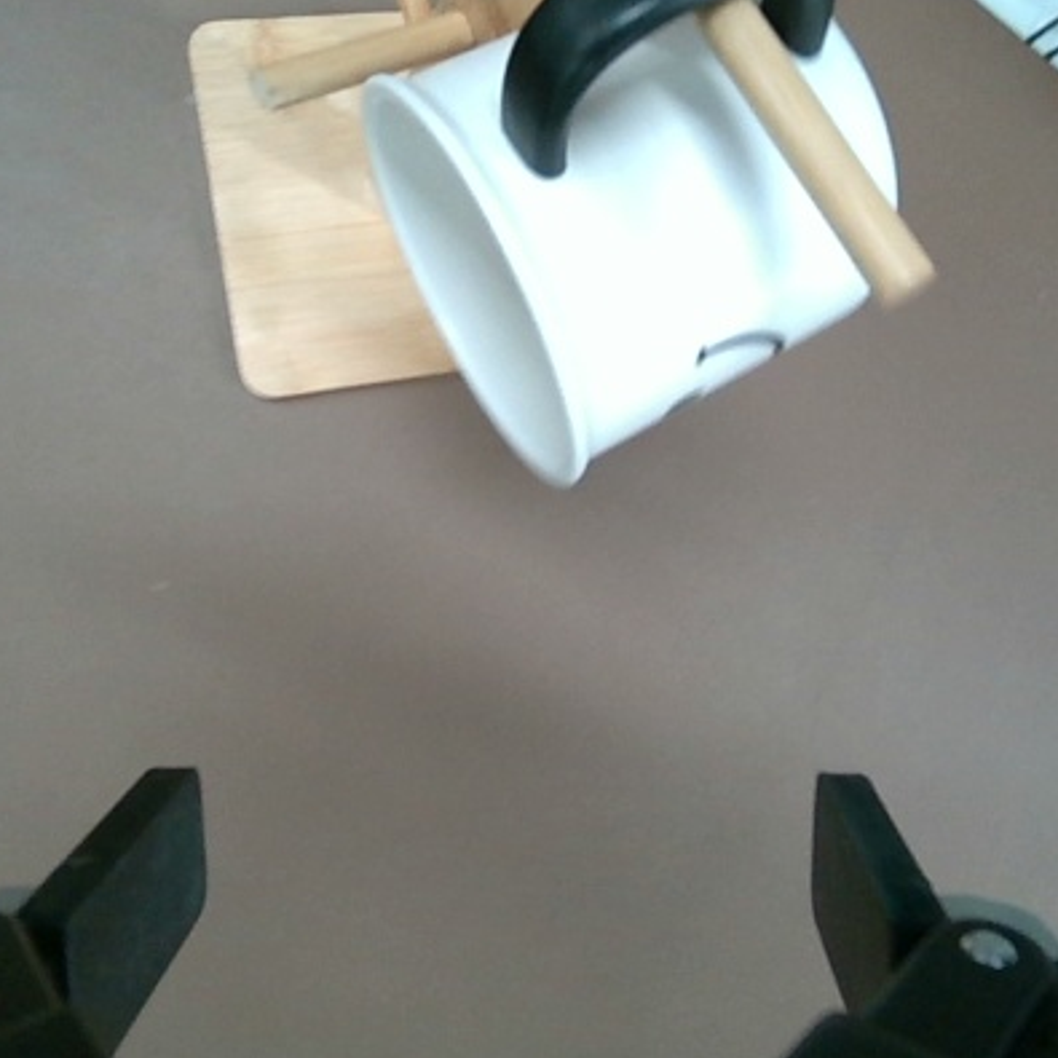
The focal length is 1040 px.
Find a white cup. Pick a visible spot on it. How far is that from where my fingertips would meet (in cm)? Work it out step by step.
Where the fingertips would meet: pixel (508, 829), depth ≈ 16.4 cm
White cup: pixel (603, 293), depth ≈ 18.9 cm
Ahead = object depth - fingertip depth = 18.9 - 16.4 = 2.5 cm
Right of the fingertips ≈ 1.6 cm
Down from the fingertips ≈ -8.8 cm
Straight-line distance = sqrt(ahead^2 + right^2 + down^2) = sqrt(2.5^2 + 1.6^2 + (-8.8)^2) = 9.3 cm
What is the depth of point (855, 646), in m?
0.537
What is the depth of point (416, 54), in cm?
24.4
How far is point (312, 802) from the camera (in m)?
0.461
